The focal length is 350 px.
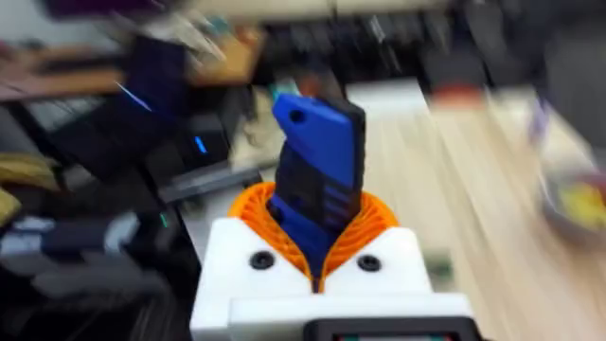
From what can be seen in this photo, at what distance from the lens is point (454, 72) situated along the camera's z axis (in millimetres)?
1578

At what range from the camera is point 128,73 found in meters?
1.023

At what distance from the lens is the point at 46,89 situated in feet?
4.738

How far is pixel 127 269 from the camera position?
45.3 centimetres

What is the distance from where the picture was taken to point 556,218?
1.865 ft

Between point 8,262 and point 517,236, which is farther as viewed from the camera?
point 517,236

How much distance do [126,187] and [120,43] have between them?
2.481 ft

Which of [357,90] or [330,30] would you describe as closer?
[357,90]

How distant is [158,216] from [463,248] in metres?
0.481

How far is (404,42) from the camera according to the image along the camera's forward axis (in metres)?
2.424

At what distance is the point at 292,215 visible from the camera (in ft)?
0.554

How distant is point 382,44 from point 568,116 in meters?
1.221

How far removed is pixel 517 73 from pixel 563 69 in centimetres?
114.5

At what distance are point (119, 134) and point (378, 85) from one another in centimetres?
167.6

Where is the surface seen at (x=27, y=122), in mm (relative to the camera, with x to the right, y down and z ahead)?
(-1573, -242, 1948)

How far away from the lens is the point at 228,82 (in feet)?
4.310

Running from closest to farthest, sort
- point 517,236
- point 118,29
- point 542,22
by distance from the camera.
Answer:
point 517,236
point 542,22
point 118,29

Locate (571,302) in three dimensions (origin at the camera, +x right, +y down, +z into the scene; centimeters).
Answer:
(38.2, 19.8, 50.0)

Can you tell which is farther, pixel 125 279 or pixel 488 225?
pixel 488 225

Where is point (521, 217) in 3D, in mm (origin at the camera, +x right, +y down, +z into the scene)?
(385, 93, 623)

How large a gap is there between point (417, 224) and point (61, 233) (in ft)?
1.797

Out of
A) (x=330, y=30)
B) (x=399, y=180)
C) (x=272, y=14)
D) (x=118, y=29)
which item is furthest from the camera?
(x=330, y=30)

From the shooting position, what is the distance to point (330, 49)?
2583 mm
